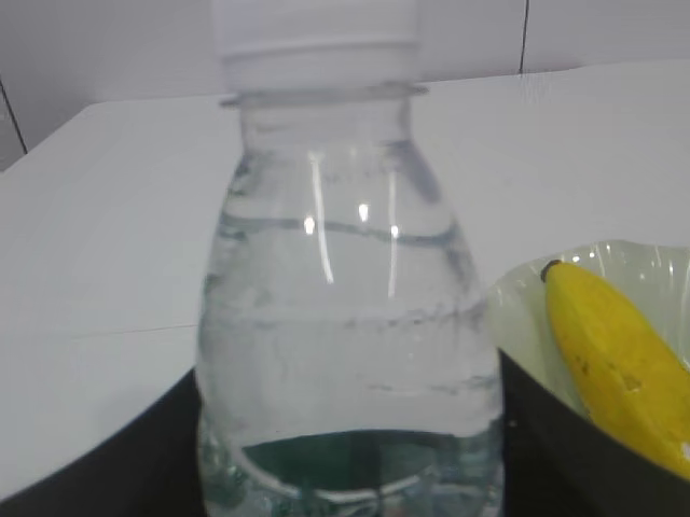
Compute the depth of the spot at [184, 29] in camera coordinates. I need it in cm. The z-distance from the camera to the spot at [184, 29] is 74.5 centimetres.
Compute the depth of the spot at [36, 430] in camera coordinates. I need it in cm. The z-distance from the camera to the spot at [36, 430] is 24.6 centimetres.
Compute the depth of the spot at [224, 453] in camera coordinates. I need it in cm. The z-distance from the camera to the spot at [224, 453] is 9.3 centimetres.
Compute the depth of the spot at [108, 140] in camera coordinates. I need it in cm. The z-distance from the camera to the spot at [108, 140] is 62.4 centimetres.
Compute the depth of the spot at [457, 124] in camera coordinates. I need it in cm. The z-distance from the camera to the spot at [457, 124] is 59.6 centimetres.
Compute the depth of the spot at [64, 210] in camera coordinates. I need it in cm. The z-distance from the camera to the spot at [64, 210] is 45.9 centimetres.
